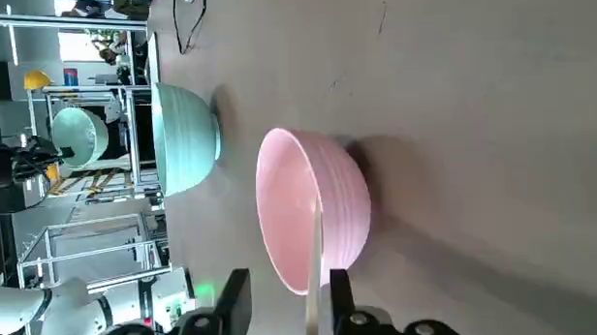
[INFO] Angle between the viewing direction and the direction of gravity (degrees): 65 degrees
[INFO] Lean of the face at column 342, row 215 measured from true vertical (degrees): 18 degrees
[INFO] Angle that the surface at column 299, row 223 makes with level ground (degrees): 63 degrees
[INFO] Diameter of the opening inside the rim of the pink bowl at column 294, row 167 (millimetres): 114 mm
